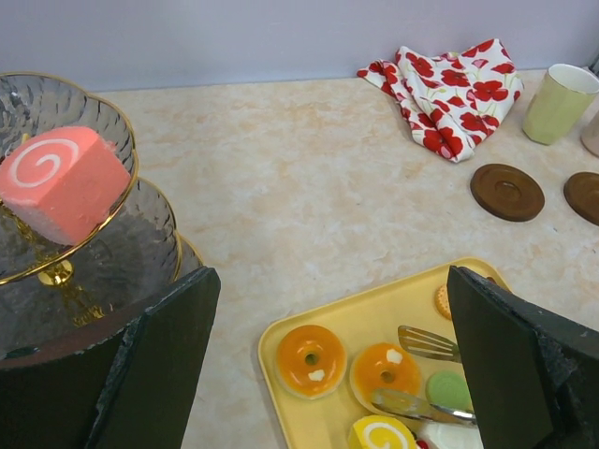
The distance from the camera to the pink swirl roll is 201 mm.
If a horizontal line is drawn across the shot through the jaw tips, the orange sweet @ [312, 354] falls below it.
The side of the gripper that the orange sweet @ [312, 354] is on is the left.
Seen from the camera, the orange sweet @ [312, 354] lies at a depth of 391 mm.
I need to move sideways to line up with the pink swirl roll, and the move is 136 mm to the left.
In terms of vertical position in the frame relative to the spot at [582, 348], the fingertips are further up.
